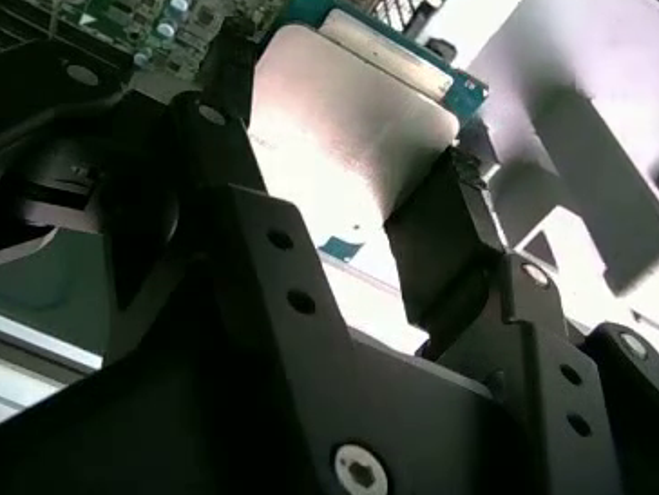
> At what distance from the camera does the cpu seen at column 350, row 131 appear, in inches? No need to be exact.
About 6 in.
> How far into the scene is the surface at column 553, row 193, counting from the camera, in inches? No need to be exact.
About 15 in.
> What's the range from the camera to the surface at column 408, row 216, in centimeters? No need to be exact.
About 15 cm.
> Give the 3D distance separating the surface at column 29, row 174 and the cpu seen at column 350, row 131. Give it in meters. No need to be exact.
About 0.07 m.
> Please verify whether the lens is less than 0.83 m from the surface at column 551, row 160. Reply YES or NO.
YES.
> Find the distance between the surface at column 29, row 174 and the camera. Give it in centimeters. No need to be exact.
About 10 cm.
